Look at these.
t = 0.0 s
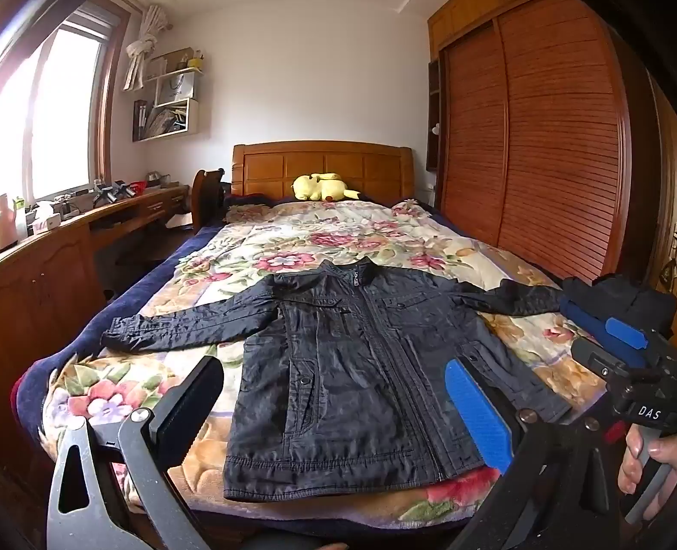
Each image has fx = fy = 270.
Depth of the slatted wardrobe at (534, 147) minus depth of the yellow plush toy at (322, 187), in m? -0.98
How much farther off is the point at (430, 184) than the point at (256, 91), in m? 0.46
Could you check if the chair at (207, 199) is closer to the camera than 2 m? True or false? True.
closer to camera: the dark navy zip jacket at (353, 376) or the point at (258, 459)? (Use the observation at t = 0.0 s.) point at (258, 459)
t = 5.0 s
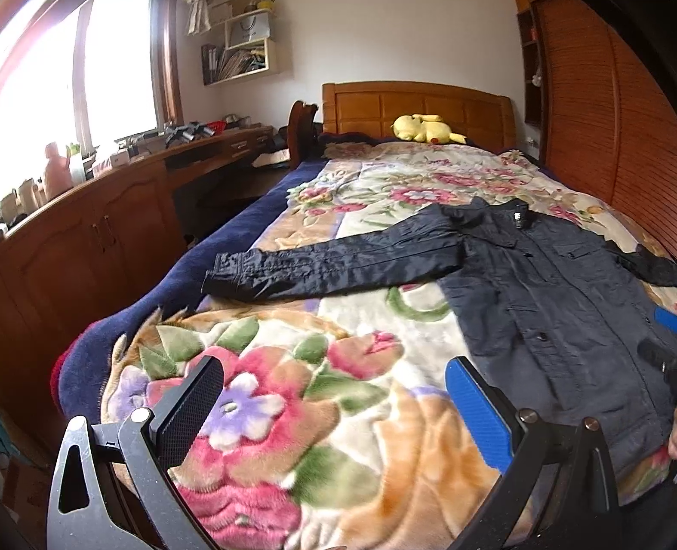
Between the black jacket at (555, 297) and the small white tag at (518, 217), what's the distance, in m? 0.33
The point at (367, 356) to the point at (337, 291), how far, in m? 0.12
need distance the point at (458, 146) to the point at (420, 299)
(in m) 1.53
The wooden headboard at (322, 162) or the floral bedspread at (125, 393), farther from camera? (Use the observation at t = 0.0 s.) wooden headboard
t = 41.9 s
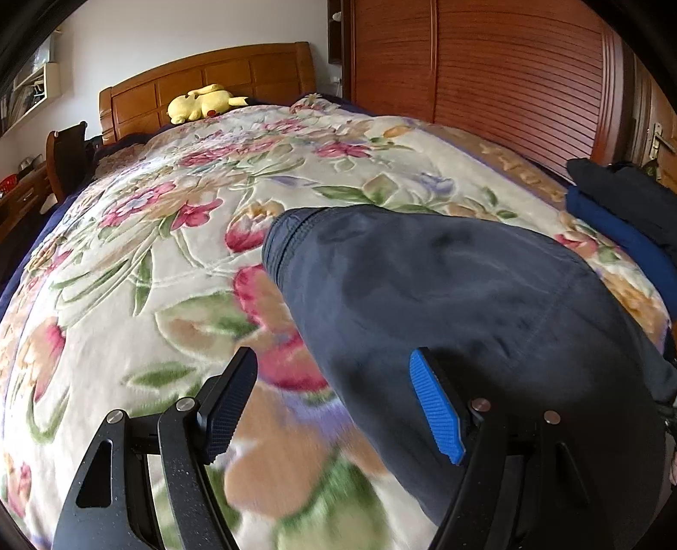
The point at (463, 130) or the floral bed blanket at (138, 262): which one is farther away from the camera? point at (463, 130)
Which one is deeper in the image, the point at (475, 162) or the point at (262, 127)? point at (262, 127)
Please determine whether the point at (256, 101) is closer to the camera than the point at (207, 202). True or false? False.
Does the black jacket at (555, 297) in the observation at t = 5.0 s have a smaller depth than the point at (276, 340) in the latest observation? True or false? False.
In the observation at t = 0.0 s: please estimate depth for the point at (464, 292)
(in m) 0.67
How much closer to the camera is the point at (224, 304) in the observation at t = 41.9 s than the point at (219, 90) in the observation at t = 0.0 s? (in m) 1.41
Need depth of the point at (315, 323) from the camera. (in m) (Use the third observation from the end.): 0.54
